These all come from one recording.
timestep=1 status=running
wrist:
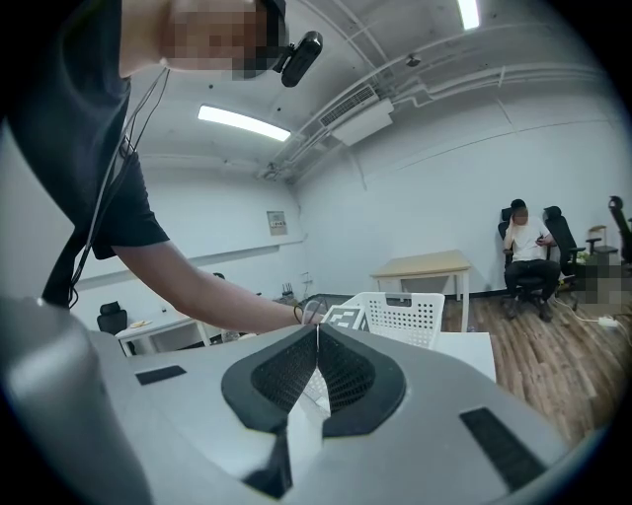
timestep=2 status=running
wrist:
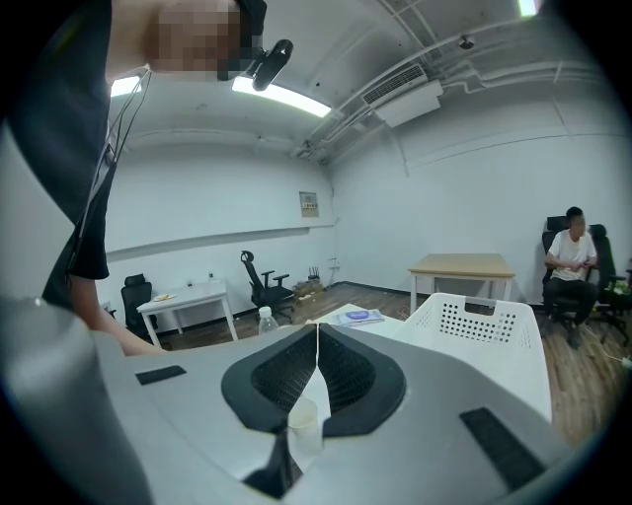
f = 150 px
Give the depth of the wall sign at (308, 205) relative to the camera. 10.3 feet.
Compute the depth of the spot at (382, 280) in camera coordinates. 9.0 feet.
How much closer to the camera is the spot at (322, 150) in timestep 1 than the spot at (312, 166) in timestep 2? 1.5 feet.
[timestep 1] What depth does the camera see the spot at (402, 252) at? 7.3 feet.
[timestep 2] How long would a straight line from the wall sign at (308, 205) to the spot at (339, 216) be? 2.5 feet.
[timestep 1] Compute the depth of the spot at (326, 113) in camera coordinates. 5.5 feet.
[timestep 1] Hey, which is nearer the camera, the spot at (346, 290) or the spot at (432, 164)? The spot at (432, 164).
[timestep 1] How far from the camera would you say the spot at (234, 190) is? 8.7 feet.
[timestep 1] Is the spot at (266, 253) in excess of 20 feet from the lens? No.
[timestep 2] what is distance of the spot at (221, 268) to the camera 7.2 feet.
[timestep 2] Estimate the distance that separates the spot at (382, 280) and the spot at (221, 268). 9.6 feet.
